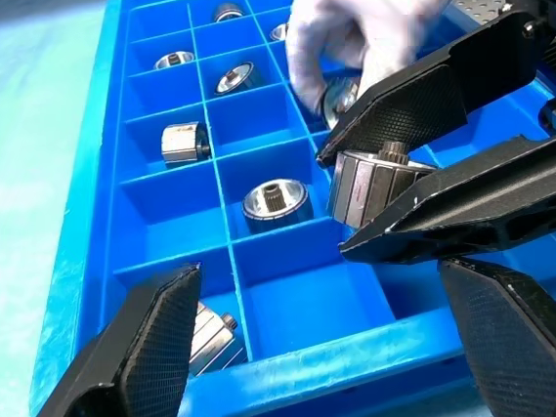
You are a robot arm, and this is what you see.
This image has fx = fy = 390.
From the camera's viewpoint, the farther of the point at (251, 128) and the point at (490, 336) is the point at (251, 128).
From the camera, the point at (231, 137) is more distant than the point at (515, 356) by 18.5 cm.
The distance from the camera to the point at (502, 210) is 8.0 cm.
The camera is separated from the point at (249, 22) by 30.8 cm.
